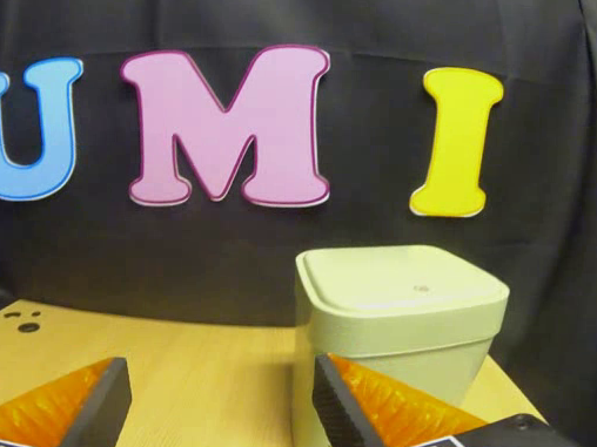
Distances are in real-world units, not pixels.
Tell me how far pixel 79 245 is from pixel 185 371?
37.2 centimetres

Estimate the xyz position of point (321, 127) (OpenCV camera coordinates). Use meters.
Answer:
(0.044, -0.185, 0.627)

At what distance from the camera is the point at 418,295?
1.094ft

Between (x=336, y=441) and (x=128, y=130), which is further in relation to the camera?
(x=128, y=130)

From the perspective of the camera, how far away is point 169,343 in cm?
73.3

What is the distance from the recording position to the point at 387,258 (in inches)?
18.25

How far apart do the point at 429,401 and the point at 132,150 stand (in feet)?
2.14

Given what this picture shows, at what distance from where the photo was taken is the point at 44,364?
56.3cm

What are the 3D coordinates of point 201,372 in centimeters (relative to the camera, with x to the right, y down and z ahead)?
(-16.7, 31.9, 63.6)

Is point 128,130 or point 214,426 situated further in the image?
point 128,130

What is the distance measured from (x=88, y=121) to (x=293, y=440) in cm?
70.1

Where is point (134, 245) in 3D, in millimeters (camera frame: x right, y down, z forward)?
(-328, 55, 710)

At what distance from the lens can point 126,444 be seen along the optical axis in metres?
0.42

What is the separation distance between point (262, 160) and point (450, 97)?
0.36 m

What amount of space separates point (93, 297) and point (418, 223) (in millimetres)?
744

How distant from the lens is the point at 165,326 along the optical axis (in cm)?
80.5

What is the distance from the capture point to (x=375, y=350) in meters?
0.31

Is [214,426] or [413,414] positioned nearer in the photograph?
[413,414]

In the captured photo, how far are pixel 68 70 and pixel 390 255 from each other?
0.64 metres

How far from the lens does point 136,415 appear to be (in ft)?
1.59

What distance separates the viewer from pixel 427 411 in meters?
0.10

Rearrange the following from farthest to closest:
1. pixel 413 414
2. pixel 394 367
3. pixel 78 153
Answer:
pixel 78 153
pixel 394 367
pixel 413 414

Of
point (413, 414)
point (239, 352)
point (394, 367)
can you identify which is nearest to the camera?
point (413, 414)
